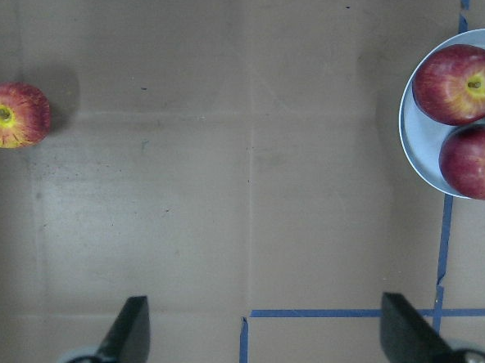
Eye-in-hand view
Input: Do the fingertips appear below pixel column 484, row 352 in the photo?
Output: No.
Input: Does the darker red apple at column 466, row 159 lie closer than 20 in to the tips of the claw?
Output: Yes.
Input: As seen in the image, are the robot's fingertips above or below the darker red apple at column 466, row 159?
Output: Below.
